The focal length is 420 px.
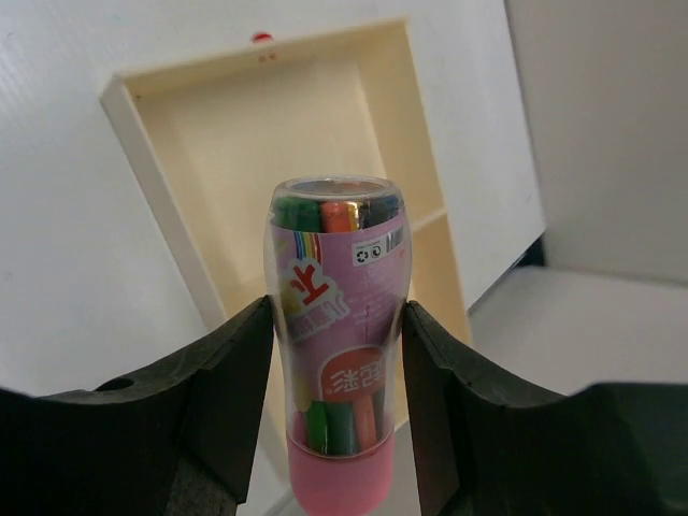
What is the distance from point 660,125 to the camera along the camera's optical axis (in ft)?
1.536

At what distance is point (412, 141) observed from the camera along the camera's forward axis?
0.381 meters

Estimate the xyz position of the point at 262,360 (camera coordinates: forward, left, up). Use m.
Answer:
(0.127, 0.027, -0.032)

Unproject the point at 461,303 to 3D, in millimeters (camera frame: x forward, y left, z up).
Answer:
(428, -110, -49)

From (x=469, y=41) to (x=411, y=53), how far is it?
0.187m

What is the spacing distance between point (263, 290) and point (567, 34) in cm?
45.7

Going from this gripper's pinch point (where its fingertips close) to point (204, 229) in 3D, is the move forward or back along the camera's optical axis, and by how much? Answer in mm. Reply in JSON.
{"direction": "forward", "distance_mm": 175}

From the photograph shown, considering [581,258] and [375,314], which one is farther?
[581,258]

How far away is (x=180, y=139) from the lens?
305 mm

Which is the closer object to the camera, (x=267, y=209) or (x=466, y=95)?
(x=267, y=209)

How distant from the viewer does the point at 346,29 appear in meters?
0.306

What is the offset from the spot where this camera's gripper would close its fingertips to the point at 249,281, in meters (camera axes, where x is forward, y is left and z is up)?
(0.200, 0.080, -0.003)

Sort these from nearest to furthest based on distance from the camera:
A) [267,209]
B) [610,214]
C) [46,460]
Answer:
[46,460] → [267,209] → [610,214]

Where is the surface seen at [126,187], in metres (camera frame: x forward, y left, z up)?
(0.290, 0.157, 0.047)

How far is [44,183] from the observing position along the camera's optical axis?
0.262 metres

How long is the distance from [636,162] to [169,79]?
20.48 inches

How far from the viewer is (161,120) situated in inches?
11.63

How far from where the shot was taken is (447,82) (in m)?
0.472

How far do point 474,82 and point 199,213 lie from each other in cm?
36.1

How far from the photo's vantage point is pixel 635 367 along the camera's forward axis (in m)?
0.455

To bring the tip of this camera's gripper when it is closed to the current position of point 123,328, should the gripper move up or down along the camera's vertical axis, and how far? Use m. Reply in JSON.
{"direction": "down", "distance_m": 0.034}

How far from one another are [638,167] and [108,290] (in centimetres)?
57.6

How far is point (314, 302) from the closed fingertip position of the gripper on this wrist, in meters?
0.024

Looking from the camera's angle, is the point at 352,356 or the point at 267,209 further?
the point at 267,209

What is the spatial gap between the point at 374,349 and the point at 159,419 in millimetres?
83

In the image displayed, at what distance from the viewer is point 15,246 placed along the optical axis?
10.13 inches

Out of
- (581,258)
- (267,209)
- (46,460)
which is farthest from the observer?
(581,258)
